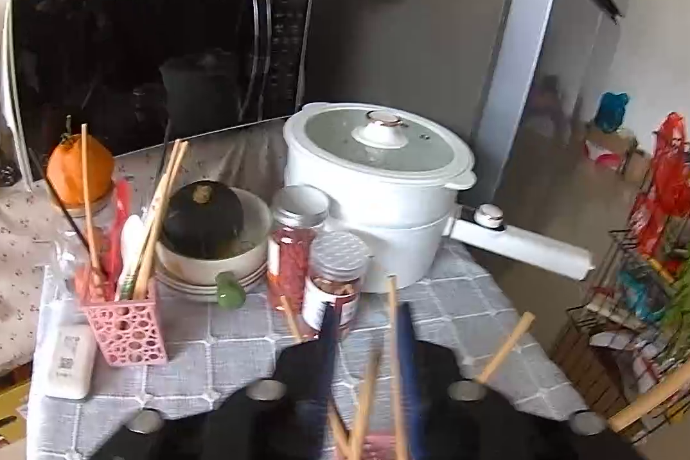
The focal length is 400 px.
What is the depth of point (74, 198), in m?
0.317
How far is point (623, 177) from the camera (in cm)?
219.1
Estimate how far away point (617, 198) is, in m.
1.881
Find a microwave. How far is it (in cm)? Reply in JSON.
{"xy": [142, 51], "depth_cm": 41.3}
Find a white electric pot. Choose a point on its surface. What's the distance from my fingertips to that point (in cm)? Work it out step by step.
Where the fingertips would meet: pixel (368, 321), depth ≈ 13.1 cm
White electric pot: pixel (392, 171), depth ≈ 40.9 cm
Ahead = object depth - fingertip depth = 40.9 - 13.1 = 27.8 cm
Right of the fingertips ≈ 2.5 cm
Down from the fingertips ≈ -8.3 cm
Total distance = √(ahead² + right² + down²) = √(27.8² + 2.5² + (-8.3)²) = 29.1 cm
